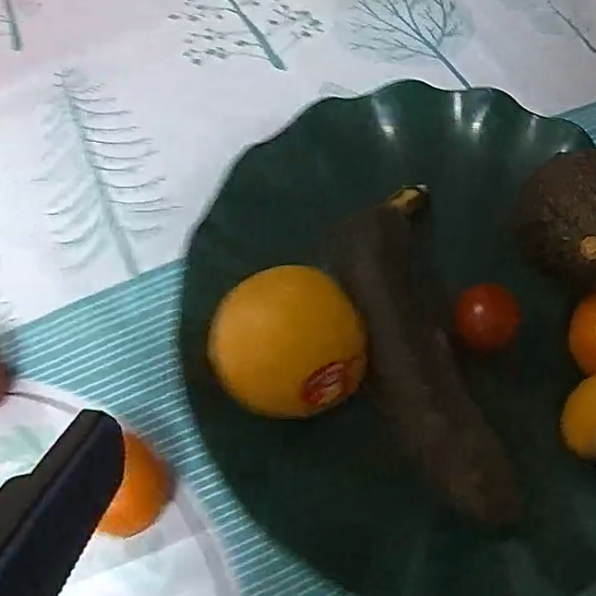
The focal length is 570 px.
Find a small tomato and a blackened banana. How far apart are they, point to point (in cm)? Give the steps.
Small tomato: pixel (487, 316), depth ≈ 21.2 cm
Blackened banana: pixel (423, 359), depth ≈ 19.6 cm
Difference across the image ≈ 3.0 cm
Depth difference = 21.2 - 19.6 = 1.6 cm
Distance = sqrt(difference across the image^2 + depth difference^2) = sqrt(3.0^2 + 1.6^2) = 3.4 cm
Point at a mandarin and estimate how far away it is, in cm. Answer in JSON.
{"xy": [140, 486], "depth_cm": 17.0}
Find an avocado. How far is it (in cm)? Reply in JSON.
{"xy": [585, 217], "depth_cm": 20.7}
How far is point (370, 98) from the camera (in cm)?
26.2
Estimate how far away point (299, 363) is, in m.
0.178
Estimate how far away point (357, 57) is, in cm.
31.0
